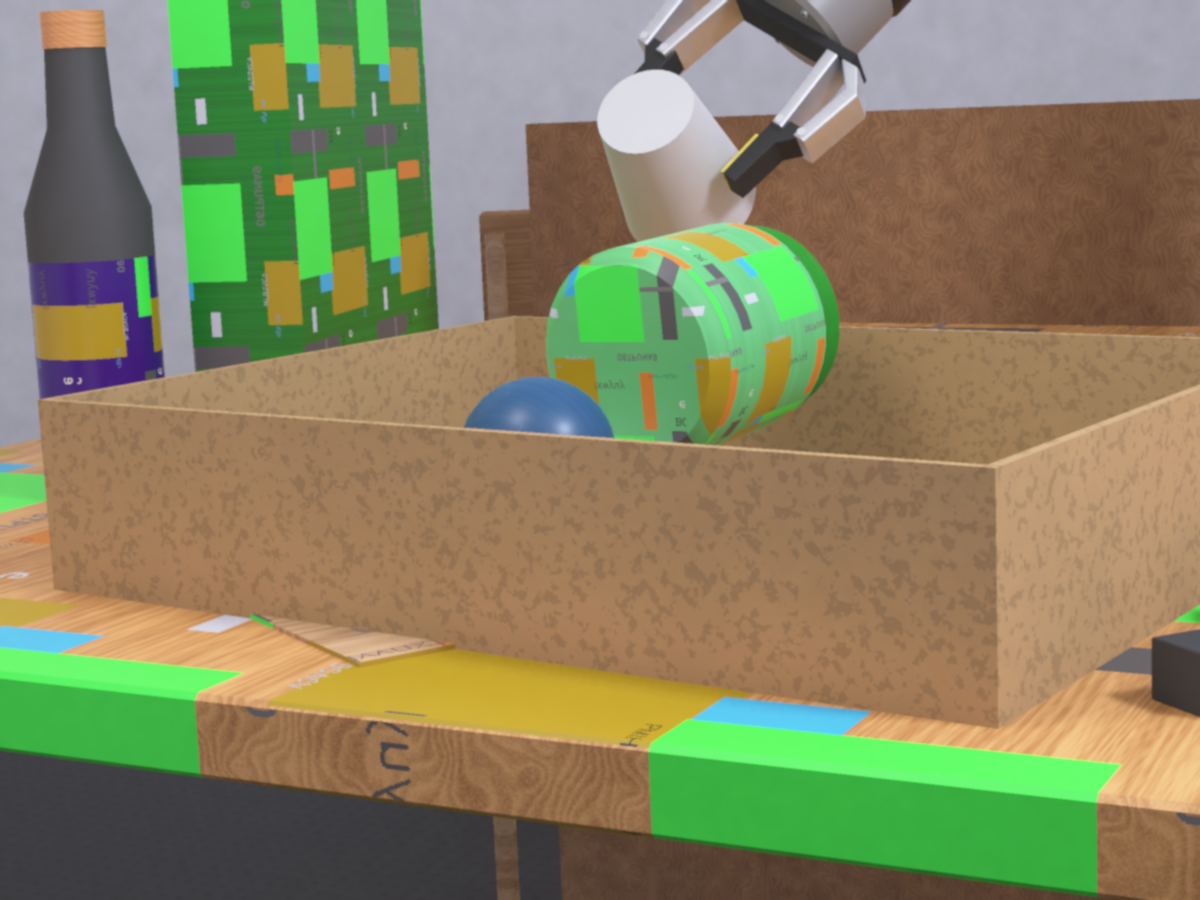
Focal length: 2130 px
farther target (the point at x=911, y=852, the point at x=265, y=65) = the point at x=265, y=65
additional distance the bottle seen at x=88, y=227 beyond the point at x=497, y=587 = 11.4 inches
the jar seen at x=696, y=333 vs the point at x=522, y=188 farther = the point at x=522, y=188
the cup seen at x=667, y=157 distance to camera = 41.4 inches
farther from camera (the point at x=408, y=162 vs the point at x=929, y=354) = the point at x=408, y=162
